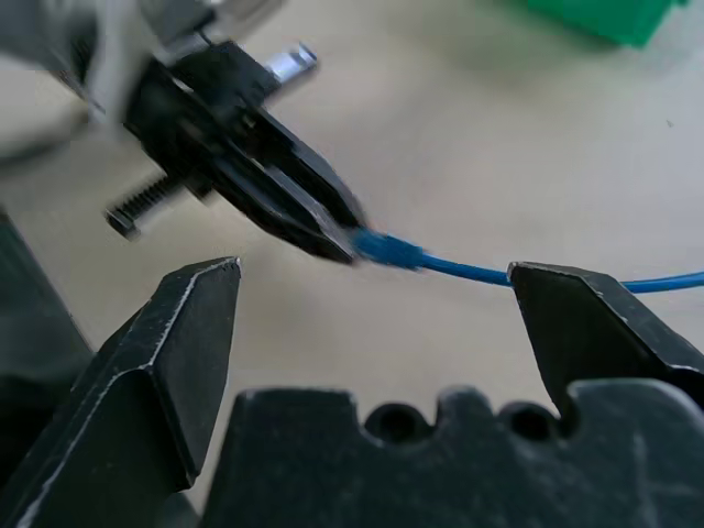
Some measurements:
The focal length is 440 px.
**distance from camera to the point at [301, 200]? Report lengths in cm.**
About 15.4 cm

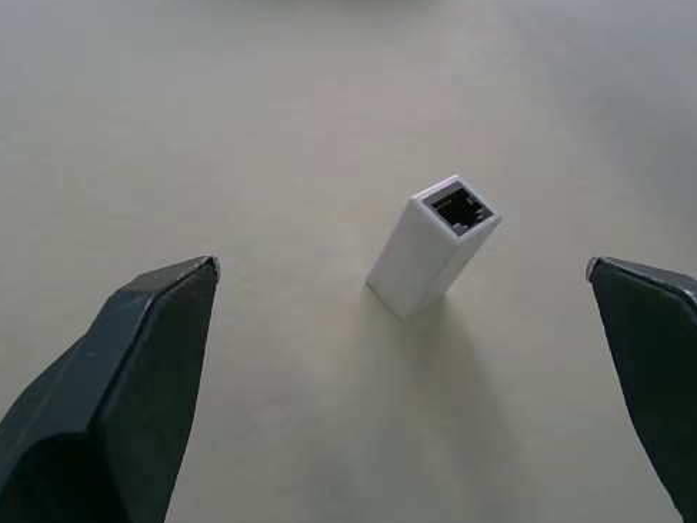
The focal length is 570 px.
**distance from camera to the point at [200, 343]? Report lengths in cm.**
About 9.6 cm

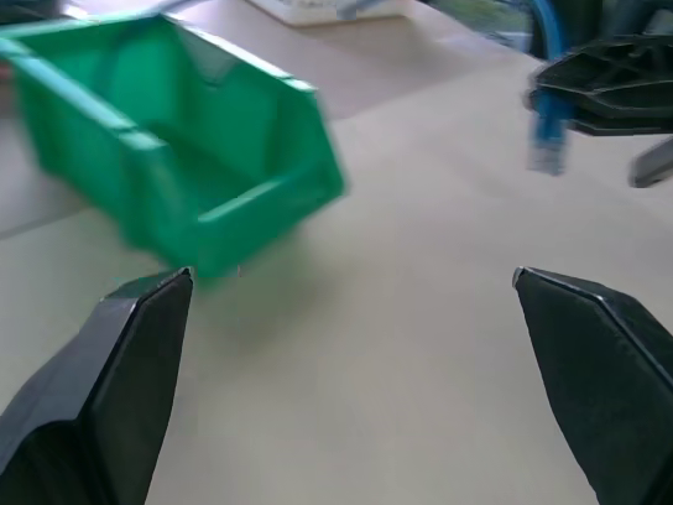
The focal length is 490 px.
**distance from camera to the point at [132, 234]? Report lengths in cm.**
About 25.4 cm

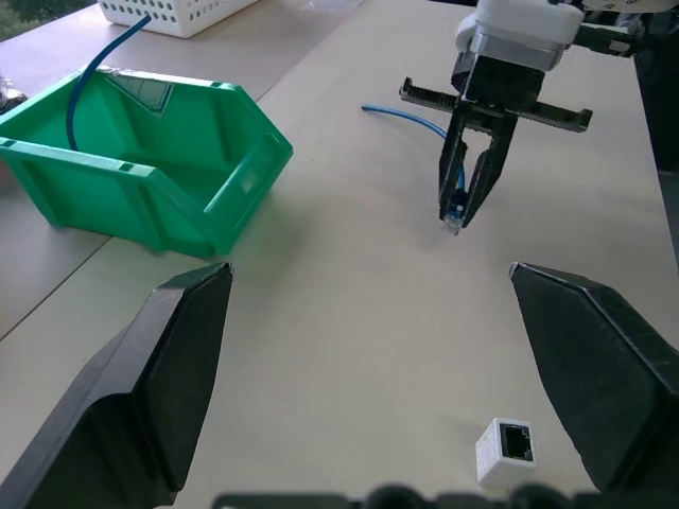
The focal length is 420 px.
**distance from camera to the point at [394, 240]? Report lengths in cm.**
About 30.3 cm

